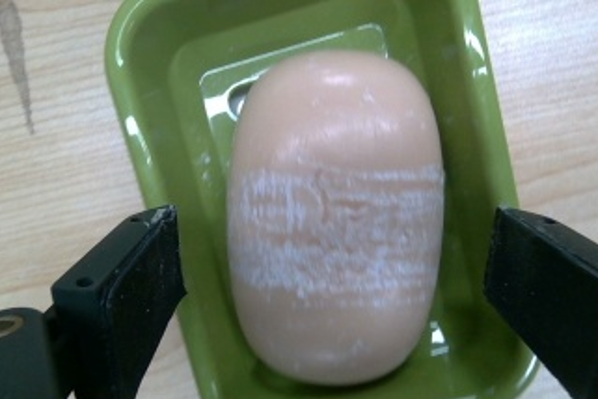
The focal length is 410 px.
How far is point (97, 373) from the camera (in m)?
0.066
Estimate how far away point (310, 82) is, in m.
0.085
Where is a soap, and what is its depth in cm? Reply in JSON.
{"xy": [336, 219], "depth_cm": 8.5}
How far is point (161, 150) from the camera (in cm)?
11.5
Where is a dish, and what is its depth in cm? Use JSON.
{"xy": [149, 140], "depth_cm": 11.1}
